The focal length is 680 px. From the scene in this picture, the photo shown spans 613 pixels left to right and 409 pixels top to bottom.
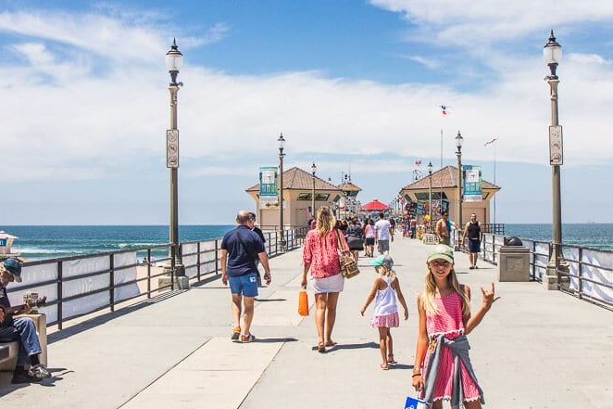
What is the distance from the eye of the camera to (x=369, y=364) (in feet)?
24.9

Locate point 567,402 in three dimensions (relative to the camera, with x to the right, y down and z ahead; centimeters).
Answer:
(230, 174, 603)

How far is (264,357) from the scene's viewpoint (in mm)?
7962

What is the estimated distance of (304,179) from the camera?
206ft

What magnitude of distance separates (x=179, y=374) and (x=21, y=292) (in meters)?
3.10

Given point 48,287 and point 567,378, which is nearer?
point 567,378

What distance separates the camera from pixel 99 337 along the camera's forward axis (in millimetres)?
9278

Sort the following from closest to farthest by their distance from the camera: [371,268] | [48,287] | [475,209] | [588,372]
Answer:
[588,372]
[48,287]
[371,268]
[475,209]

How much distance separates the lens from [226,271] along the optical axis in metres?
9.28

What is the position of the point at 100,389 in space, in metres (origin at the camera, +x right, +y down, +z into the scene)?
(-1.95, 1.76, 6.48)

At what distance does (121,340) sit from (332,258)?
3.07 meters

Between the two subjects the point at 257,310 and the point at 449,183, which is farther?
the point at 449,183

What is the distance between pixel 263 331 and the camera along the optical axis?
979cm

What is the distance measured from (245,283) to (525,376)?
12.2 ft

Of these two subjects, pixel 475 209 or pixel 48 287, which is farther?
pixel 475 209

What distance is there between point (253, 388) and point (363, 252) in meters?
26.0

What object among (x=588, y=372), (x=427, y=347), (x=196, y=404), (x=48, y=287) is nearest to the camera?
(x=427, y=347)

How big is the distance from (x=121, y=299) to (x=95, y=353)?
430cm

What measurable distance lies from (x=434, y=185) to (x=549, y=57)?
44.5 meters

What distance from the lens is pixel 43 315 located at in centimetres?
728

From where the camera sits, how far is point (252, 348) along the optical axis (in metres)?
8.52

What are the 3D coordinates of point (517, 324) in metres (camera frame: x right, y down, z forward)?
(3.18, 1.80, 10.31)

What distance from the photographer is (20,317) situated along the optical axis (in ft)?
22.5
